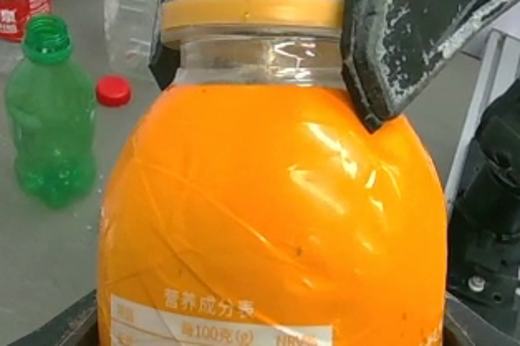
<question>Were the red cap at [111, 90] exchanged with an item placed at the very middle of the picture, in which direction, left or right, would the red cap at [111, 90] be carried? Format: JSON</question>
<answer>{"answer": "right"}</answer>
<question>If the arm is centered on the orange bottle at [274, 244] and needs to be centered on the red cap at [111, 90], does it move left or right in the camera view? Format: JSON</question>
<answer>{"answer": "left"}</answer>
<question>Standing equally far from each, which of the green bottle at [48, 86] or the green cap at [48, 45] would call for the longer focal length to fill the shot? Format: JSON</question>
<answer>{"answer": "the green cap"}</answer>
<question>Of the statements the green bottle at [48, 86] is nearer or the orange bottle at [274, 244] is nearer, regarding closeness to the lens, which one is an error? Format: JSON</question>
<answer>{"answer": "the green bottle is nearer"}</answer>
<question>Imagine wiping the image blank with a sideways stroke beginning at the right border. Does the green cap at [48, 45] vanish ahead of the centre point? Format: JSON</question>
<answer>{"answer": "no"}</answer>
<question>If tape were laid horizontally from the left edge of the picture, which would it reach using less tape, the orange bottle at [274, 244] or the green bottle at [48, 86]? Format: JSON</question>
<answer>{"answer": "the green bottle"}</answer>
